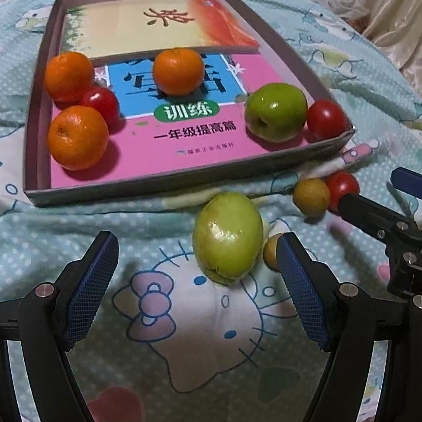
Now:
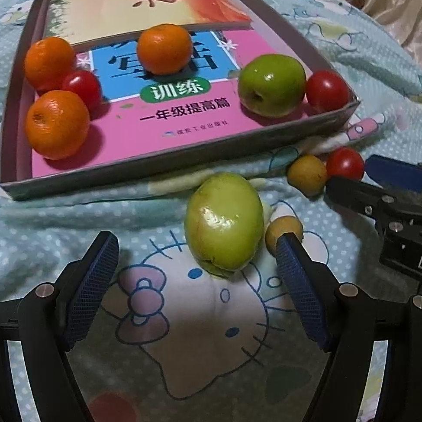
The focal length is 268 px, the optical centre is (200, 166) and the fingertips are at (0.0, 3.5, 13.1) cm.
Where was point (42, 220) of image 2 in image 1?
[62, 227]
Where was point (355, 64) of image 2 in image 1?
[354, 91]
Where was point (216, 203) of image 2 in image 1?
[222, 218]
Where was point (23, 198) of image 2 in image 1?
[45, 204]
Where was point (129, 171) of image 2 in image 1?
[146, 186]
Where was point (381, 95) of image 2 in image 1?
[377, 122]
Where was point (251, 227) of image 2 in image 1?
[252, 241]
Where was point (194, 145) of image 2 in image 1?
[205, 167]
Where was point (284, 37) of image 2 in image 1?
[289, 64]
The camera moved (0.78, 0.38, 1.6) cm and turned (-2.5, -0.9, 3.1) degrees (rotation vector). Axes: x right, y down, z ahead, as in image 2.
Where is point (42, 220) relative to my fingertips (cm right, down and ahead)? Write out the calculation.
Match in image 1: (62, 227)
Lens distortion: too large to triangulate
Depth ≈ 11.2 cm
Right of the camera ≈ -7.7 cm
Down from the camera ≈ 2.7 cm
Offset = (right, down, depth) - fingertips = (-7.7, 2.7, 11.2) - (0.0, 3.5, 13.1) = (-7.7, -0.8, -1.9) cm
If I closed now, would that point be between the fingertips? no
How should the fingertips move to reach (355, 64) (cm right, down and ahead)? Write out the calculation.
Match in image 1: (354, 91)
Lens distortion: too large to triangulate
Depth ≈ 24.7 cm
Right of the camera ≈ 17.5 cm
Down from the camera ≈ -11.4 cm
Offset = (right, down, depth) - fingertips = (17.5, -11.4, 24.7) - (0.0, 3.5, 13.1) = (17.5, -14.9, 11.6) cm
If I closed now, would that point be between the fingertips? no
